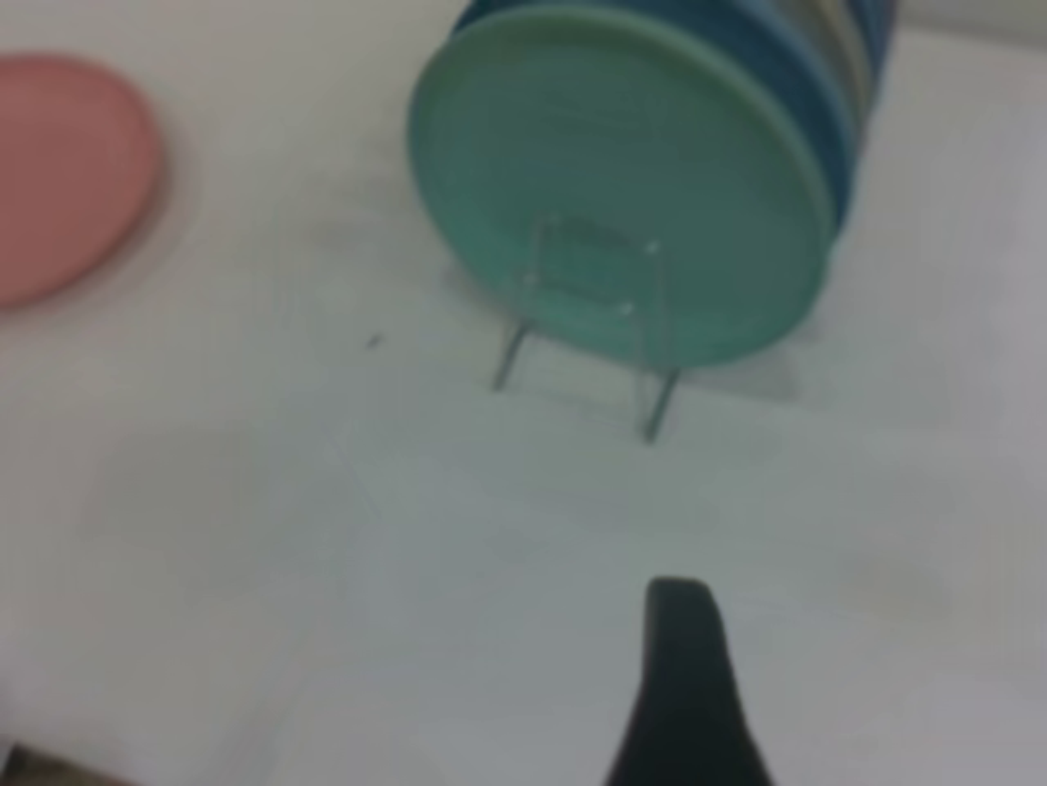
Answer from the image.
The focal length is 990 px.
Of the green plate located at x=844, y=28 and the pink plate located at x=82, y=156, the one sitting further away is the pink plate.
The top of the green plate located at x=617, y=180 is 193 millimetres above the table.
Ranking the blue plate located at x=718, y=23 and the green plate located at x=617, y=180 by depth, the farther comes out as the green plate.
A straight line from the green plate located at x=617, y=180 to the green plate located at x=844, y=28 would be 114 millimetres long.
